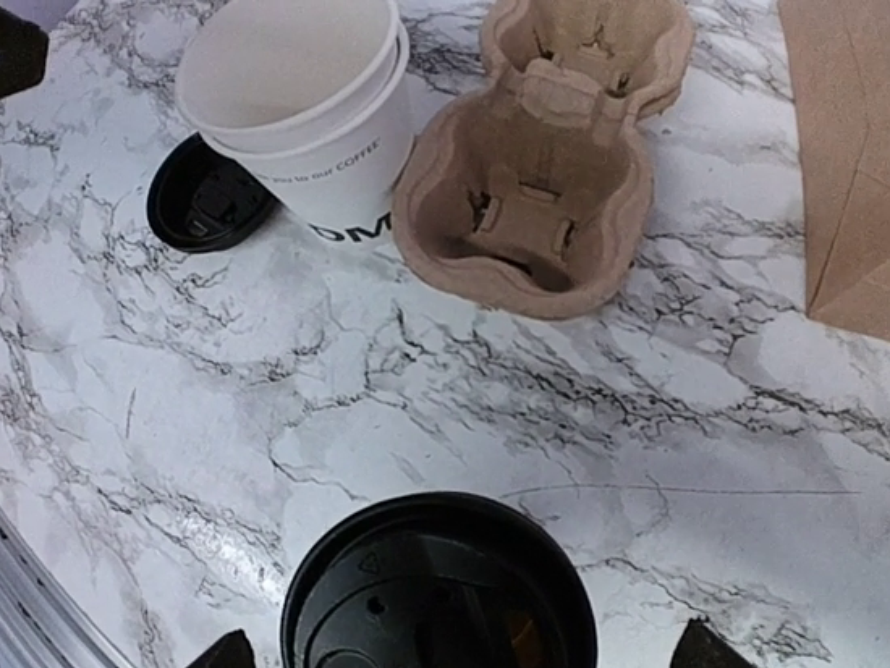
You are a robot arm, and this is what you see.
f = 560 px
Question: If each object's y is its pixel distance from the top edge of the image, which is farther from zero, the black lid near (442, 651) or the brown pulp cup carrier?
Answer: The black lid.

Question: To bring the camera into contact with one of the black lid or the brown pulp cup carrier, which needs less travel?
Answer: The black lid.

